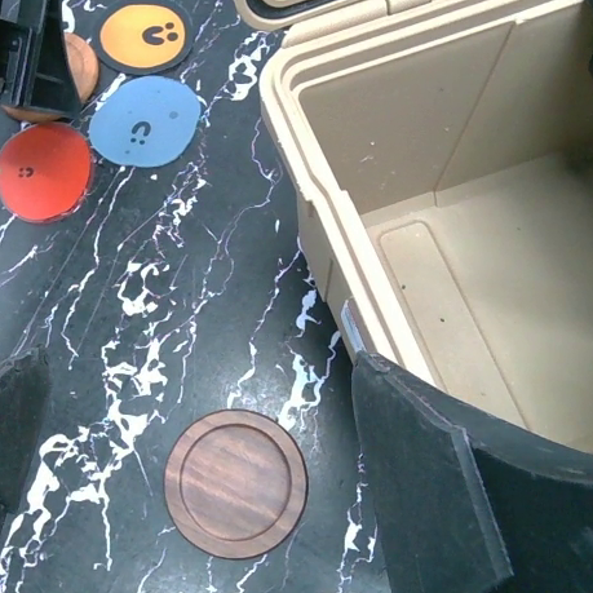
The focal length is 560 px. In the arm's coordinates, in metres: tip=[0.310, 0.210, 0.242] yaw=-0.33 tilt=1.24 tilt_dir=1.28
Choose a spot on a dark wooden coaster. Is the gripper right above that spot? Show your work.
Dark wooden coaster: at (235, 482)
Going straight down, the gripper lands at: (251, 447)
Gap right in the image ≈ -0.011 m
Gap up in the image ≈ -0.022 m
Image right, in the arm's axes = (cos(yaw), sin(yaw)) = (cos(-0.33), sin(-0.33)) = (0.946, -0.324)
Image up, in the arm's axes = (-sin(yaw), cos(yaw)) = (0.324, 0.946)
Move = gap right · image right + gap up · image up = -0.011 · (0.946, -0.324) + (-0.022) · (0.324, 0.946) = (-0.018, -0.017) m
Target = tip + move = (0.310, 0.210) + (-0.018, -0.017) = (0.292, 0.193) m
Length of the move = √((-0.018)² + (-0.017)²) = 0.025 m
Lined up (within 0.02 m)? 0.025 ≥ 0.02, so no
